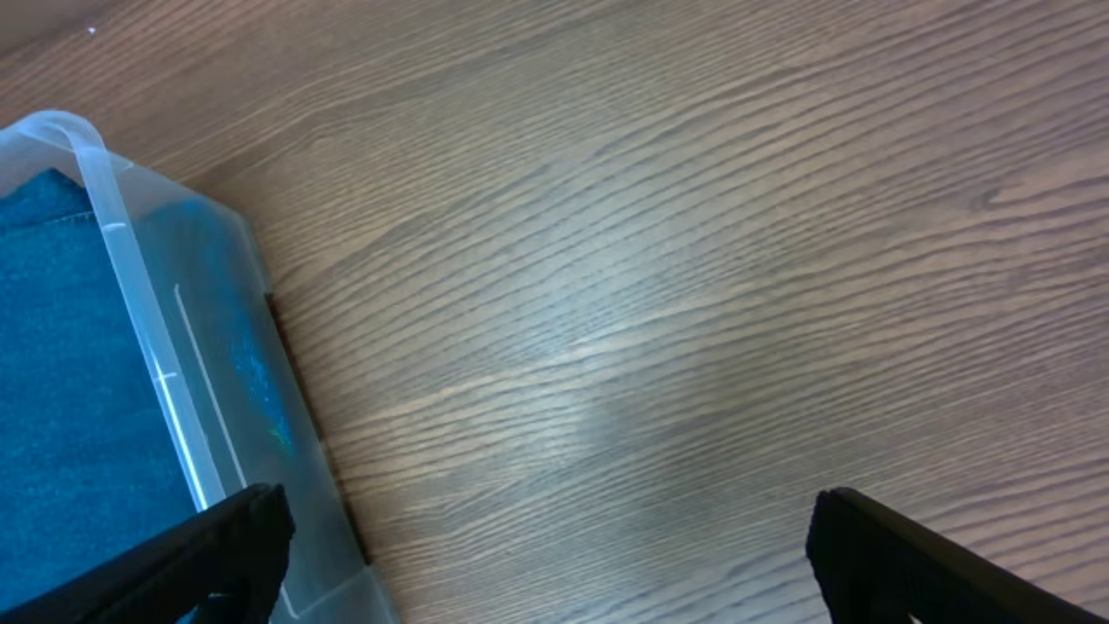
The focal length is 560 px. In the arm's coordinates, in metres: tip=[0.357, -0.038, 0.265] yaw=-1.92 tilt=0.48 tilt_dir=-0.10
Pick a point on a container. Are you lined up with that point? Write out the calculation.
Container: pixel (191, 271)
Going straight down, the gripper lands at: (604, 379)
Gap right in the image ~ -0.236 m
Gap up in the image ~ 0.064 m
Image right, in the arm's axes = (cos(yaw), sin(yaw)) = (cos(-1.92), sin(-1.92)) = (-0.342, -0.940)
Image up, in the arm's axes = (-sin(yaw), cos(yaw)) = (0.940, -0.342)
Move = gap right * image right + gap up * image up = -0.236 * (-0.342, -0.940) + 0.064 * (0.940, -0.342) = (0.141, 0.200) m
New position = tip + move = (0.357, -0.038) + (0.141, 0.200) = (0.498, 0.162) m
Distance to move = sqrt(0.141**2 + 0.200**2) = 0.245 m
Lined up (within 0.02 m)? 0.245 >= 0.02, so no
